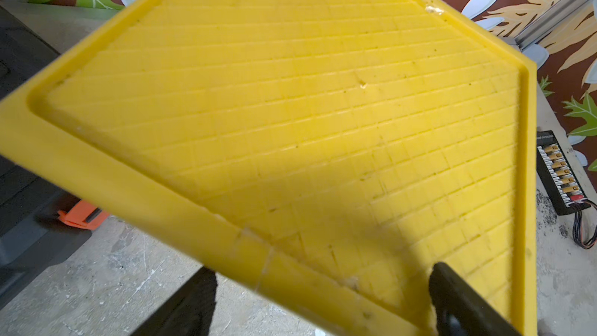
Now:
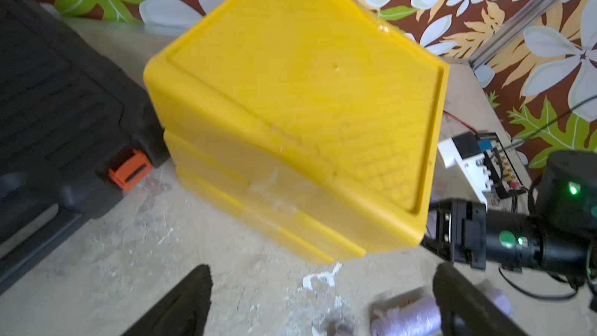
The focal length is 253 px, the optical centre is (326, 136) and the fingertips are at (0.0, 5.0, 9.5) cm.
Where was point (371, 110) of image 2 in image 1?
[422, 157]
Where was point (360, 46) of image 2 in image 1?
[400, 42]
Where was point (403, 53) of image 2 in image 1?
[466, 47]
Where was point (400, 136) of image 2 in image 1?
[474, 201]
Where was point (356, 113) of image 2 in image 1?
[398, 166]
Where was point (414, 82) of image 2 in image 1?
[486, 96]
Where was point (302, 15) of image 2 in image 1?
out of view
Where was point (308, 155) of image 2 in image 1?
[316, 278]
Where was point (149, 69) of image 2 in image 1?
out of view
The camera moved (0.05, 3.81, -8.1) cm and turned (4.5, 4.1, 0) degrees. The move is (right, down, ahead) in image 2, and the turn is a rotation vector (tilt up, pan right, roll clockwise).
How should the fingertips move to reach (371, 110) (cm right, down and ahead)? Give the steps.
Match in image 1: (422, 157)
Lens distortion: small
Corrected for the turn = (422, 157) rotated by (-4.5, -4.1, 0) degrees = (403, 176)
Disparity in y = 176 - 110 = 66 px
Pixels from centre = 176 - 136 = 40 px
Depth = (focal length * move down - pixels from centre * move ahead) / disparity = (253 * 3.81 - 40 * (-8.1)) / 66 = (963.93 - (-324)) / 66 = 1287.93 / 66 = 19.5 cm
Right of the camera = (x - centre x) * depth / focal length = (371 - 326) * 19.5 / 253 = 3.5 cm
Down from the camera = (y - centre y) * depth / focal length = (110 - 136) * 19.5 / 253 = -2.0 cm
From the fingertips = (right, down, depth) - fingertips = (3.5, -2.0, 19.5) - (0.0, 5.0, 9.5) = (3.5, -7.0, 10.0) cm
Would the fingertips close on that exact spot? no
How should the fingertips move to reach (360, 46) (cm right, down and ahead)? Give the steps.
Match in image 1: (400, 42)
Lens distortion: small
Corrected for the turn = (400, 42) rotated by (-4.5, -4.1, 0) degrees = (379, 65)
Disparity in x = 379 - 360 = 19 px
Pixels from centre = 379 - 326 = 53 px
Depth = (focal length * move right - pixels from centre * move ahead) / disparity = (253 * 0.05 - 53 * (-8.1)) / 19 = (12.65 - (-429.3)) / 19 = 441.95 / 19 = 23.3 cm
Right of the camera ~ 3.1 cm
Down from the camera ~ -7.8 cm
From the fingertips = (right, down, depth) - fingertips = (3.1, -7.8, 23.3) - (0.0, 5.0, 9.5) = (3.1, -12.8, 13.8) cm
Would the fingertips close on that exact spot? no
